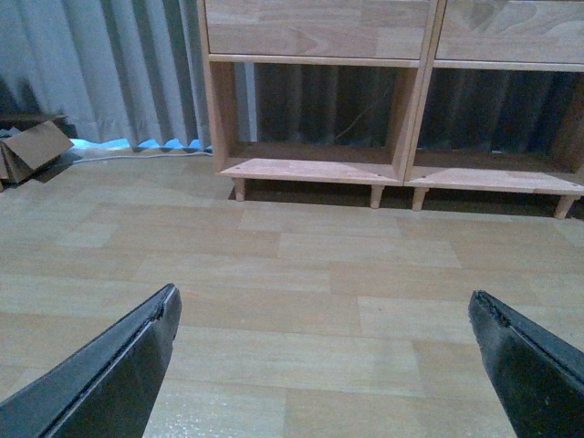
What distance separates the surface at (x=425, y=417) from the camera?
around 24.1 inches
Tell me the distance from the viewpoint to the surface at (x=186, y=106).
around 60.0 inches
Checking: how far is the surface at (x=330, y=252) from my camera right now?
around 39.2 inches
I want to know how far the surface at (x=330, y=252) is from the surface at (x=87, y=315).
around 23.7 inches
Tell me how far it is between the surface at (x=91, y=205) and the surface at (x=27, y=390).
around 50.7 inches
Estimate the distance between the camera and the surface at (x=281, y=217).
around 45.0 inches
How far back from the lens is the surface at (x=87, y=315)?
around 30.9 inches
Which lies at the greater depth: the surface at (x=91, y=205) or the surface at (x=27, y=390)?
the surface at (x=91, y=205)
